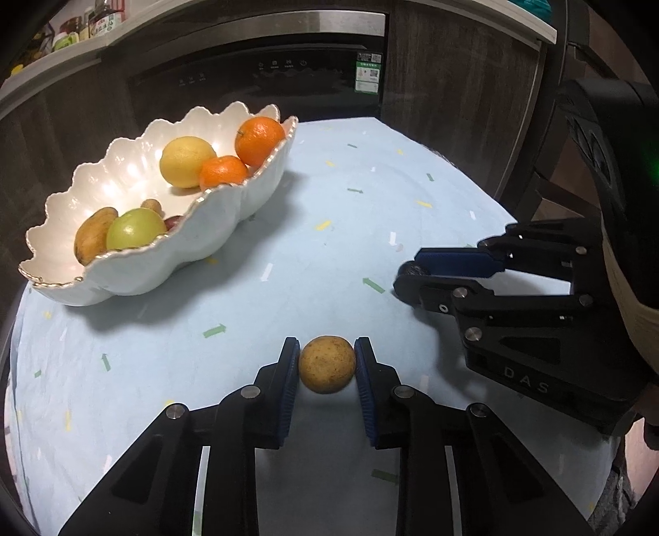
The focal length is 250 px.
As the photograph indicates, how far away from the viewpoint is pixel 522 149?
14.84 inches

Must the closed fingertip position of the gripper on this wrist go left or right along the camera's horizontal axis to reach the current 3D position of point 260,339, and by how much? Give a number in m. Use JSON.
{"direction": "left", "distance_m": 0.036}

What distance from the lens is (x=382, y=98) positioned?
37.6cm

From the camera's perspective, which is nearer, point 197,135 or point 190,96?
point 197,135

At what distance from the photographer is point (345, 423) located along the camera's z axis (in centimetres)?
10.6

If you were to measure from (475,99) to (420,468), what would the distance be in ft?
1.813

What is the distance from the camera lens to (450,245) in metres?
0.181

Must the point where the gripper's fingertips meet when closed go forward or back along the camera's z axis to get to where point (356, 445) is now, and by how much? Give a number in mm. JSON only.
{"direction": "back", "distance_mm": 31}

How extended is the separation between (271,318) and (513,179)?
0.607 metres

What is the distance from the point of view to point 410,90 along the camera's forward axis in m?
0.352

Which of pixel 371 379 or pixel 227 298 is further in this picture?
pixel 227 298

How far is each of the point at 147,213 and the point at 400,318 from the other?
177 millimetres

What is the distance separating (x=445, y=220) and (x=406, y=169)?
0.092m

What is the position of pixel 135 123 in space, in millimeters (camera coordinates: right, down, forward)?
(-479, -395, 405)

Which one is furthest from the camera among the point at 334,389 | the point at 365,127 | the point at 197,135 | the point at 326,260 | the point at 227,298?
the point at 365,127

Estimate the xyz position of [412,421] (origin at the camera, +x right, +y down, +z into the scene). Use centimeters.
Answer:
(2.5, 4.1, 6.3)

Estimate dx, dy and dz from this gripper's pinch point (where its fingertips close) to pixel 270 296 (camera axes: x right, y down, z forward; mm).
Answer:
(-34, -25, 22)

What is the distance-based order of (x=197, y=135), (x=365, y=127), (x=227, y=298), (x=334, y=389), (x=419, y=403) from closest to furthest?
(x=419, y=403) → (x=334, y=389) → (x=227, y=298) → (x=197, y=135) → (x=365, y=127)

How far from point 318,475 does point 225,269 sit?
139 millimetres

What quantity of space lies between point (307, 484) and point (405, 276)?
0.120 m

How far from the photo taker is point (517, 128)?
345 millimetres

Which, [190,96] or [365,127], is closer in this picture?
[365,127]

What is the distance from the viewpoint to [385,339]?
13.4 cm

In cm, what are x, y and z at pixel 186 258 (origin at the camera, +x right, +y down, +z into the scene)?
(-8.2, -1.3, 13.2)

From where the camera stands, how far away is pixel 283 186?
23.1 cm

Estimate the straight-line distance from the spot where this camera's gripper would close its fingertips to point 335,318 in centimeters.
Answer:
1.9

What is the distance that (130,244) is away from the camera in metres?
0.122
